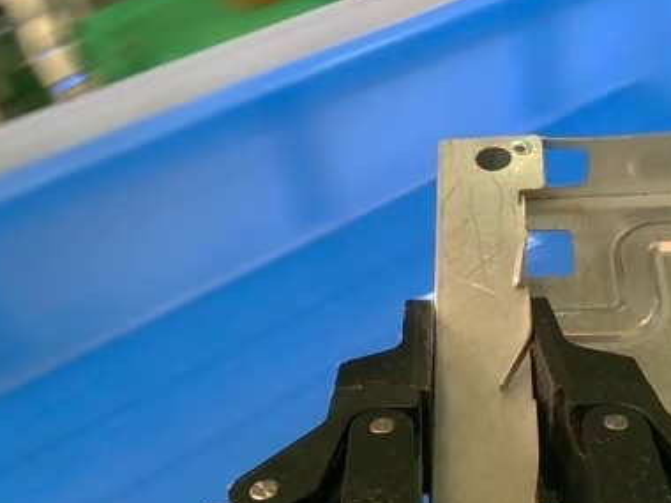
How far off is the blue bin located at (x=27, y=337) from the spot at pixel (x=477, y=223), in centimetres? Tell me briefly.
About 17.8 centimeters.
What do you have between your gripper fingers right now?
A flat metal part
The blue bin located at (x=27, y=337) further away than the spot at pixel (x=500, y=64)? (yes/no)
no
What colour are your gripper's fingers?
My gripper's fingers are black.
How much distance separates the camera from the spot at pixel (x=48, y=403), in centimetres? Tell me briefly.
Roughly 27.7 centimeters.
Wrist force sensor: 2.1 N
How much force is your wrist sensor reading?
My wrist force sensor is reading 2.1 N.
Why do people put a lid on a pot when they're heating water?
A lid keeps the heat in, so the water boils sooner.
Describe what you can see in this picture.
Two black gripper fingers are closed on a scratched, silvery metal part with cut-outs, with a blue plastic container behind it and something green blurred in the top left corner.
